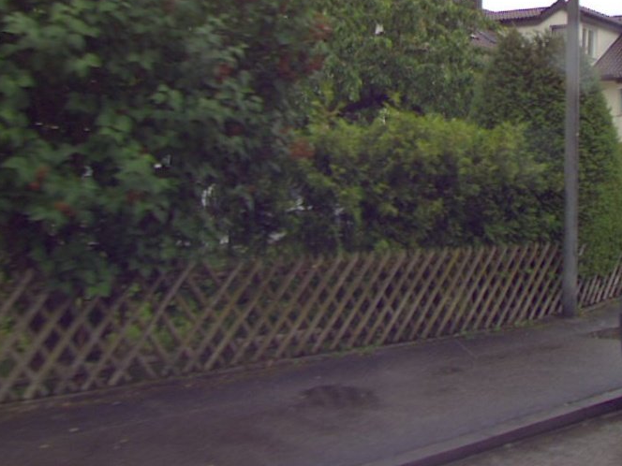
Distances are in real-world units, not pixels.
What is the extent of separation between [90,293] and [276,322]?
1980 millimetres

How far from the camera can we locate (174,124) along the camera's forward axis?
19.9 ft

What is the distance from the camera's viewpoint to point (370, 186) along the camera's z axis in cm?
857

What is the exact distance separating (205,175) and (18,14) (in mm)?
1941

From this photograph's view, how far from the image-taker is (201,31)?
265 inches

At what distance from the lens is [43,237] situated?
6.25m

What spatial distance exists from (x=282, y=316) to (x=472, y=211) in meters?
2.60

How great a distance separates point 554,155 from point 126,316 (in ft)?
17.1

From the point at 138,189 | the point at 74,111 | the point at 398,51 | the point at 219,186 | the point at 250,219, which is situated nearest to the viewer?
the point at 138,189

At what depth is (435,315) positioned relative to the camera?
9419mm

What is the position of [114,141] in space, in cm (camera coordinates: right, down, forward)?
(-121, -54, 575)

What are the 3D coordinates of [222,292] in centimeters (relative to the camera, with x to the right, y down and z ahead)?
(-69, 44, 732)

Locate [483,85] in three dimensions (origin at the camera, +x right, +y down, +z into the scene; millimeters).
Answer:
(2055, -1688, 10950)

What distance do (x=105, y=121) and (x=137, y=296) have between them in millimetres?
2042

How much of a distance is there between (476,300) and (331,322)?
2019 millimetres

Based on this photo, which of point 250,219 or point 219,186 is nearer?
point 219,186

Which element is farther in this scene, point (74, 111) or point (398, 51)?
point (398, 51)

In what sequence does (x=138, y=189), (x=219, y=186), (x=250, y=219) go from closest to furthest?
(x=138, y=189), (x=219, y=186), (x=250, y=219)

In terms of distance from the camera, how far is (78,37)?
5.60m

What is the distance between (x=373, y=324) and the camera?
26.1 ft

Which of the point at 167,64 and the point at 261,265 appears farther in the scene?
the point at 261,265

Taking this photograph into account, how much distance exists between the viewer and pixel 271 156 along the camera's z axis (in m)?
7.39

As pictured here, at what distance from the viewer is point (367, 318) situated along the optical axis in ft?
25.9
